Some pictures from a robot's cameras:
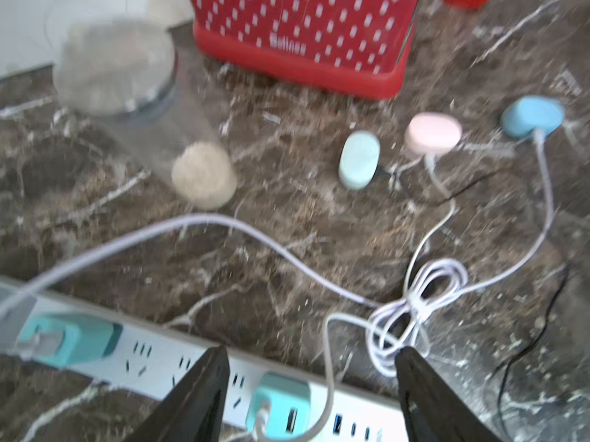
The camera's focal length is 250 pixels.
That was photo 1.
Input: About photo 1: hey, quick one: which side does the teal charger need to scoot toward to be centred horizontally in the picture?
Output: right
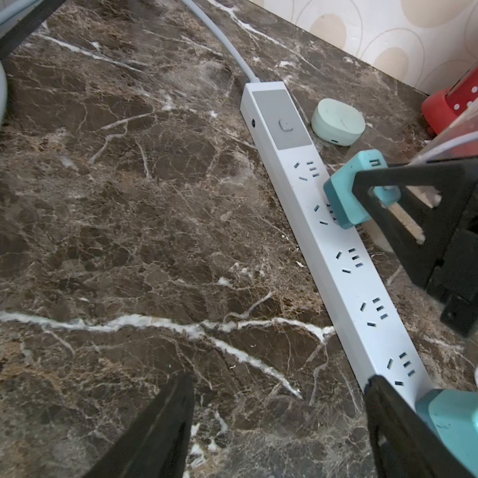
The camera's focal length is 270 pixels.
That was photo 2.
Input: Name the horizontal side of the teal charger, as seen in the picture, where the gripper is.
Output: left
